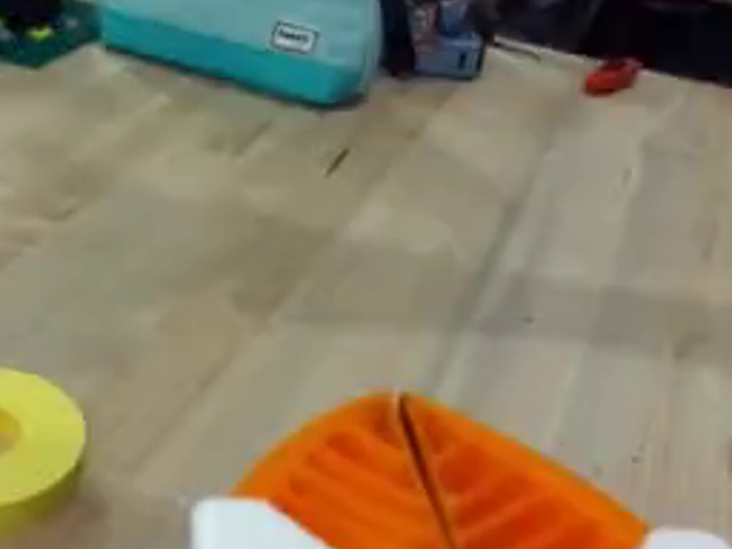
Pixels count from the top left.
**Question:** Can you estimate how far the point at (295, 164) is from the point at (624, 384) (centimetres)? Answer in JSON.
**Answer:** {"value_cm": 26}

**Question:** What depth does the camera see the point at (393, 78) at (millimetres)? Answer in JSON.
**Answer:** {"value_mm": 863}

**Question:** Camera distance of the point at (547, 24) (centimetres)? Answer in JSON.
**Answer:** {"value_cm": 154}

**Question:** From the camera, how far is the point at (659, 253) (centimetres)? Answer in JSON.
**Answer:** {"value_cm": 67}

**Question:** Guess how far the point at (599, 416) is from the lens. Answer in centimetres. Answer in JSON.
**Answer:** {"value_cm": 51}

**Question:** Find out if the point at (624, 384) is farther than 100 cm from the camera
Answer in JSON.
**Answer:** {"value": false}

